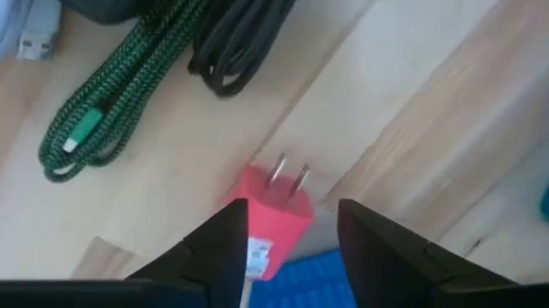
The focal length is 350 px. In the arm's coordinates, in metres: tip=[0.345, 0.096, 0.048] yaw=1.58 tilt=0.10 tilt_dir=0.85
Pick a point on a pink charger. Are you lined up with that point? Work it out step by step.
Pink charger: pixel (279, 206)
Where the gripper would land: (274, 139)
Offset right in the image ≈ 0.000 m
Offset up in the image ≈ -0.020 m
Image right, in the arm's axes = (cos(yaw), sin(yaw)) = (cos(1.58), sin(1.58)) = (-0.009, 1.000)
Image up, in the arm's axes = (-sin(yaw), cos(yaw)) = (-1.000, -0.009)
Move = offset right × image right + offset up × image up = 0.000 × (-0.009, 1.000) + (-0.020) × (-1.000, -0.009) = (0.020, 0.000) m
Goal = tip + move = (0.345, 0.096) + (0.020, 0.000) = (0.365, 0.096) m
Length of the move = √(0.020² + 0.000²) = 0.02000 m
Lined up (within 0.02 m)? 0.02000 ≥ 0.02, so no
